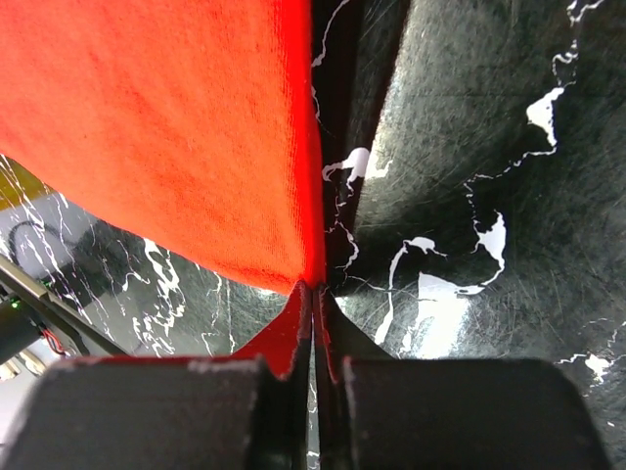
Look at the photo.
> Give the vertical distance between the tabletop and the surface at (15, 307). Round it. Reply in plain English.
Its height is 0.02 m.
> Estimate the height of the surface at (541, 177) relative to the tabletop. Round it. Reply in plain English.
It's 0.00 m up.
